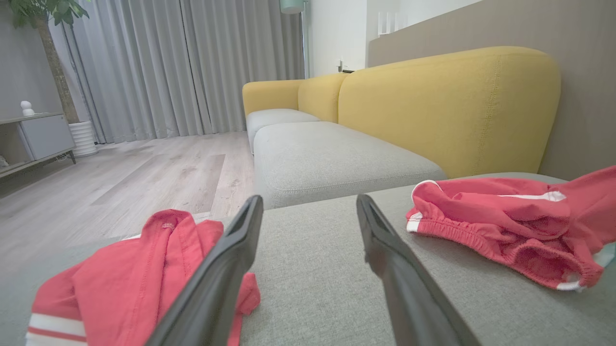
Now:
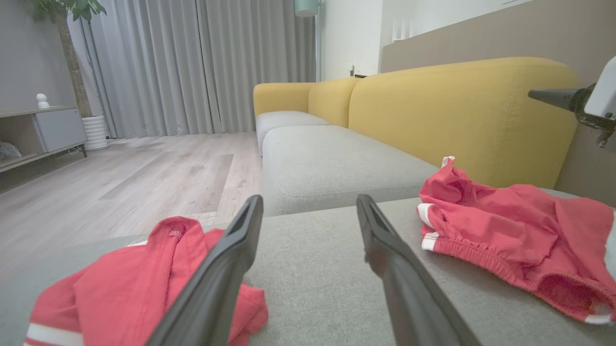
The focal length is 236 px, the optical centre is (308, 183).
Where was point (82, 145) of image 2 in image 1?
[70, 151]
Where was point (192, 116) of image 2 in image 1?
[181, 117]
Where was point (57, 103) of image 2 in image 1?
[42, 109]
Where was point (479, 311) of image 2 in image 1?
[458, 284]
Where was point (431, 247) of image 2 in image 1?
[415, 228]
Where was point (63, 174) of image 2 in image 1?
[52, 181]
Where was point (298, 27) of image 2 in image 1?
[285, 24]
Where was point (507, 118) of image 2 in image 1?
[489, 106]
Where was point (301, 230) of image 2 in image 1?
[291, 221]
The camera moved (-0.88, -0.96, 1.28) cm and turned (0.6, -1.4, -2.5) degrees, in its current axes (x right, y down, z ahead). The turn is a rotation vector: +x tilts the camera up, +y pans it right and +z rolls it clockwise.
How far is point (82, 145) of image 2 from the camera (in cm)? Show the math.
Match in image 1: (70, 151)
Lens distortion: too large to triangulate
Depth by eye ≈ 220.3 cm
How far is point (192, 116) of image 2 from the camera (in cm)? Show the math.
Match in image 1: (181, 117)
Lens distortion: small
Without the rotation = (181, 117) rotated by (-0.6, 1.4, 2.5) degrees = (192, 115)
Shift in y = 115 - 116 = -1 px, too small to triangulate
Depth by eye ≈ 325.7 cm
